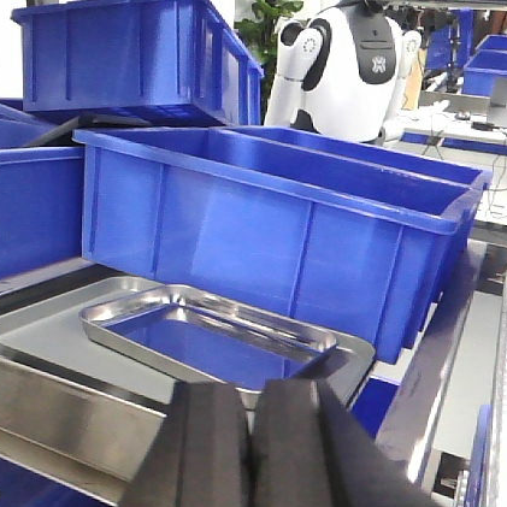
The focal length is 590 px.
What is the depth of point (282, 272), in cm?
66.6
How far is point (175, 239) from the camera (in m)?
0.722
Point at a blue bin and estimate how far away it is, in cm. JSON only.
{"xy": [158, 57], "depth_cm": 97.7}
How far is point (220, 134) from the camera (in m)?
1.043
